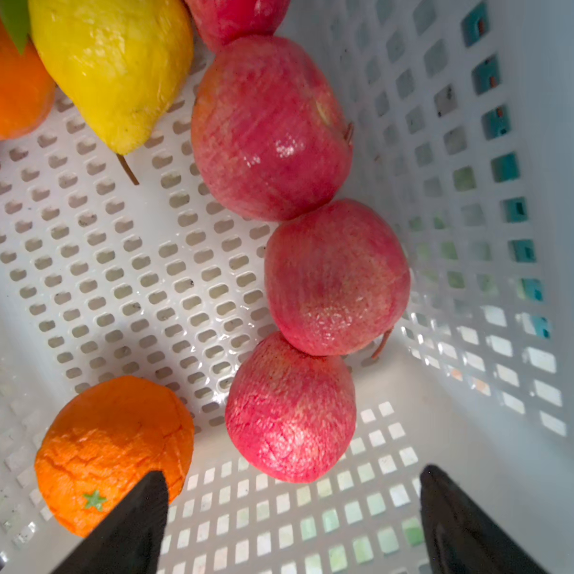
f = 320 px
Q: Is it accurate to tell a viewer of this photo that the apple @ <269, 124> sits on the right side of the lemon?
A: yes
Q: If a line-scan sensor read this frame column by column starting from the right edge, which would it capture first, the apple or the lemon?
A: the apple
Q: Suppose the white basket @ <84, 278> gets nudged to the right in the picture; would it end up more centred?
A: yes
